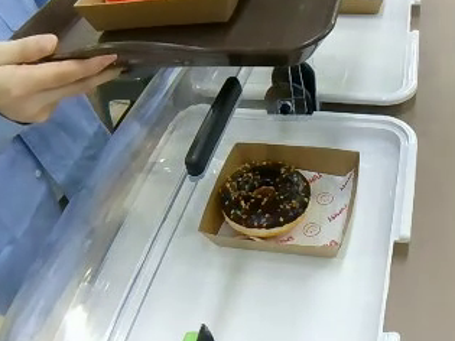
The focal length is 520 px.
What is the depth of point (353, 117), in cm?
63.7
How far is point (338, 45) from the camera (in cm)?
79.7
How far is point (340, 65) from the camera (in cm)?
75.8
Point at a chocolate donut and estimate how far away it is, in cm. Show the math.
Location: (266, 194)
Edge pixels: (221, 200), (309, 200)
Span in the image = 309 - 221 = 88 px
Actual span ~ 9.3 cm
Depth = focal length * actual span / span in the image = 520 * 9.3 / 88 = 55.0 cm
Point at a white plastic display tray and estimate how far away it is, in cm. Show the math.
Location: (295, 321)
Edge pixels: (128, 297), (381, 323)
Span in the image = sqrt((381 - 128)**2 + (323 - 297)**2) = 254 px
Actual span ~ 23.6 cm
Depth = focal length * actual span / span in the image = 520 * 23.6 / 254 = 48.3 cm
